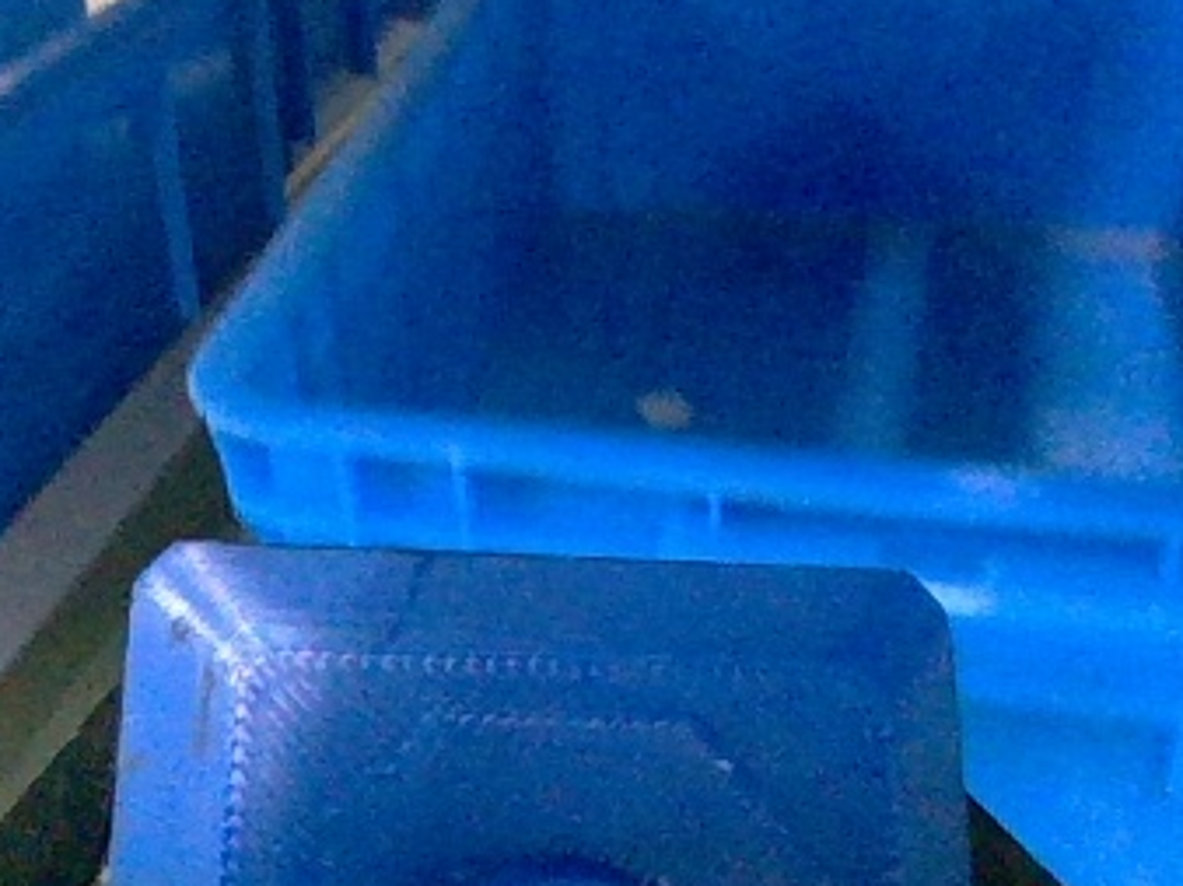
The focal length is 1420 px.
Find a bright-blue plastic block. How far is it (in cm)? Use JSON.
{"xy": [537, 873], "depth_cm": 6.3}
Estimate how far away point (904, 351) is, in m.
0.599
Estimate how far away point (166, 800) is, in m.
0.067
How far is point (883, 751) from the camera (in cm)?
6.6
